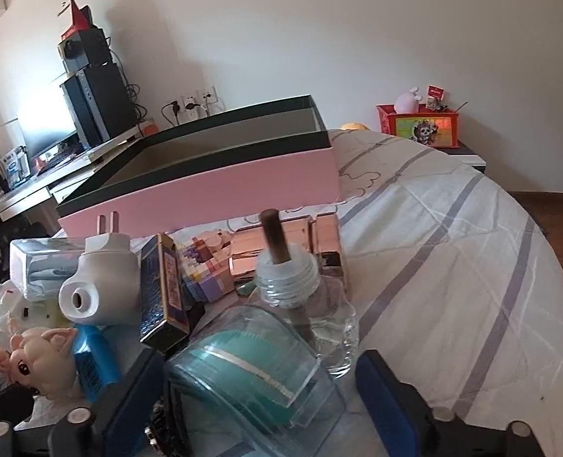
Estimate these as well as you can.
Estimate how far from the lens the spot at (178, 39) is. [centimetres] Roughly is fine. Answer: ~119 cm
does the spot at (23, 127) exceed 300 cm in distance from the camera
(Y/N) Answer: N
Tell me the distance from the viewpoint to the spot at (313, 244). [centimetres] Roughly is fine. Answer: ~13 cm
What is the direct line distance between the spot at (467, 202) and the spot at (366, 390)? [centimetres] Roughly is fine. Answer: ~17 cm
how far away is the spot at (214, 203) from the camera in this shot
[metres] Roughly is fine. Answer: ~0.25 m
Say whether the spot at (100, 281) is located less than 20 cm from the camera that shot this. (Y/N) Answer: Y
